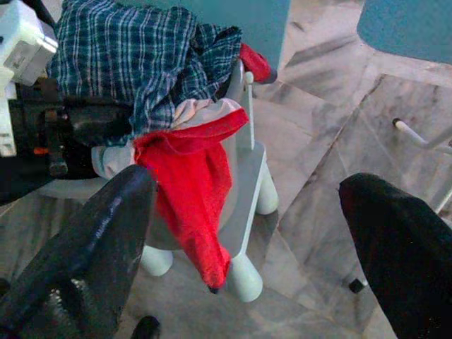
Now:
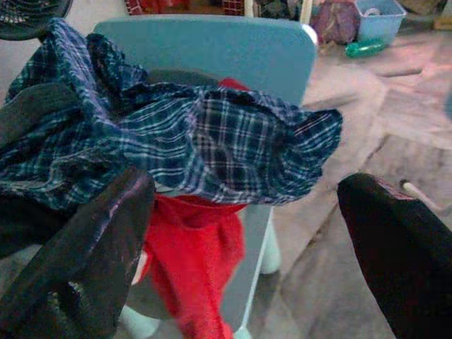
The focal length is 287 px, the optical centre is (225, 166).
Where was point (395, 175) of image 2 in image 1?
[389, 116]
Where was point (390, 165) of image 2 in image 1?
[384, 106]
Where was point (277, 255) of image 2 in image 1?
[275, 197]
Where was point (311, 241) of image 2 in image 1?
[307, 183]
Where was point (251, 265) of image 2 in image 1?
[247, 201]
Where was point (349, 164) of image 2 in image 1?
[343, 107]
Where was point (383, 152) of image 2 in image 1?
[377, 94]
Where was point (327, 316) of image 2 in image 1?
[321, 245]
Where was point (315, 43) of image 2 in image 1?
out of view
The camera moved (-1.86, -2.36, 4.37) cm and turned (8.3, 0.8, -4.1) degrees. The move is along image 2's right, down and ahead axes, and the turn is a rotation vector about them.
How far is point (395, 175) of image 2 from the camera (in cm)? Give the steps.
Same point in image 1: (389, 116)
Lens distortion: small
With the camera's turn undone = (389, 116) rotated by (-8.3, -0.8, 4.1) degrees = (383, 170)
Parallax in x = 383 - 395 = -12 px
Pixels from centre = 383 - 225 = 158 px
Depth = (focal length * move right - pixels from centre * move ahead) / parallax = (287 * (-1.86) - 158 * 4.37) / (-12) = (-533.82 - 690.46) / (-12) = -1224.28 / (-12) = 102.0 cm
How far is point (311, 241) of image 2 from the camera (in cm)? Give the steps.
Same point in image 1: (307, 183)
Lens distortion: small
With the camera's turn undone = (307, 183) rotated by (-8.3, -0.8, 4.1) degrees = (301, 231)
Parallax in x = 301 - 311 = -10 px
Pixels from centre = 301 - 225 = 76 px
Depth = (focal length * move right - pixels from centre * move ahead) / parallax = (287 * (-1.86) - 76 * 4.37) / (-10) = (-533.82 - 332.12) / (-10) = -865.94 / (-10) = 86.6 cm
